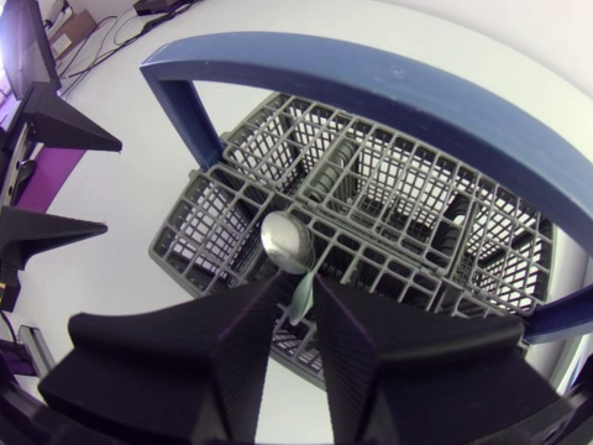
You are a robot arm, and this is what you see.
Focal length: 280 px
1. The spot at pixel (397,22) or the spoon at (284,241), farther from camera?
The spot at pixel (397,22)
2. Estimate depth: the spot at pixel (449,10).
Approximately 14.8in
3. Quick check: how far is the spot at pixel (473,20) from the spot at pixel (113,52)?
Approximately 36.0in
4. Who's farther from the camera here, the spot at pixel (303,200) or the spot at pixel (267,397)?
The spot at pixel (267,397)
